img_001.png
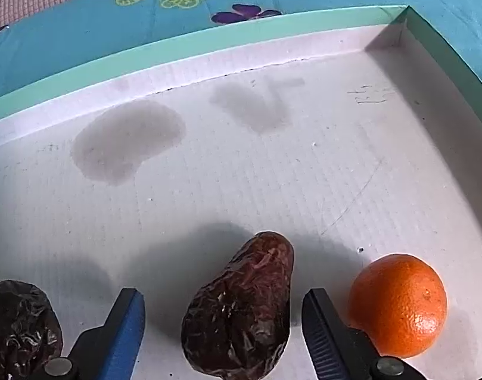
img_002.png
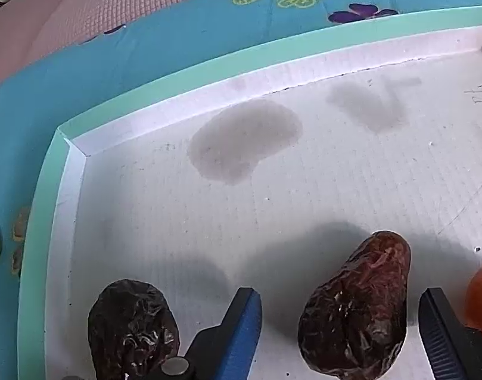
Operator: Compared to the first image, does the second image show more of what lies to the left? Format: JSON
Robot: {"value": "yes"}
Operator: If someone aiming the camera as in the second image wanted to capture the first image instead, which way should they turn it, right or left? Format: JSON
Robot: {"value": "right"}
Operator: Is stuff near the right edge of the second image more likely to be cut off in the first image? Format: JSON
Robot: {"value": "no"}
